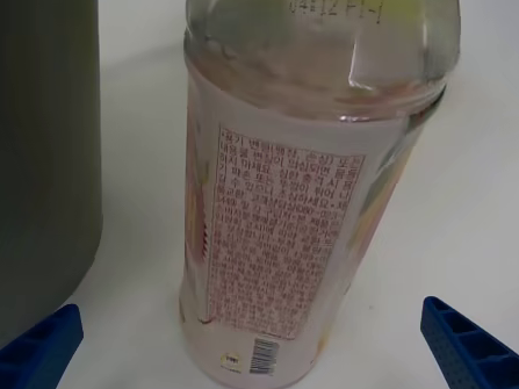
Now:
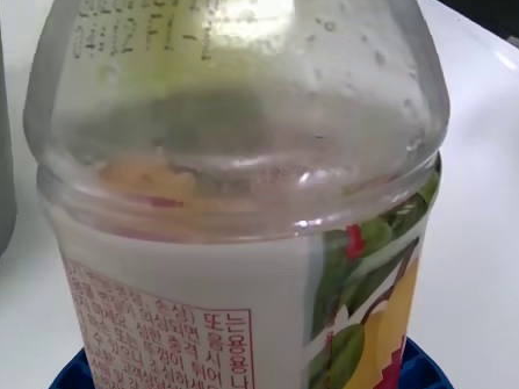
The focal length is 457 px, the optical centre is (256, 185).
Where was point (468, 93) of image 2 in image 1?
out of view
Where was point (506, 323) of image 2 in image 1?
out of view
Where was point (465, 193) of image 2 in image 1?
out of view
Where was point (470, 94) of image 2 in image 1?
out of view
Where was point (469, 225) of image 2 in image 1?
out of view
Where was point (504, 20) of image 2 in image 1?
out of view
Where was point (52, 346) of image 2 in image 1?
out of view
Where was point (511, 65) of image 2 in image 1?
out of view
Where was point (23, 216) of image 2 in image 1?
[107, 236]
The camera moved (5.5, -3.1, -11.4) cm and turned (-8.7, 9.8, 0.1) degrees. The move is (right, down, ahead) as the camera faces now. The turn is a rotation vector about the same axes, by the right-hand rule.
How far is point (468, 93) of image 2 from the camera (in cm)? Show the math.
Same point in image 1: out of view, so can't triangulate
Depth by eye ≈ 57.5 cm
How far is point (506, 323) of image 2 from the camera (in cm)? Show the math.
Same point in image 1: out of view, so can't triangulate
Depth by eye ≈ 38.2 cm
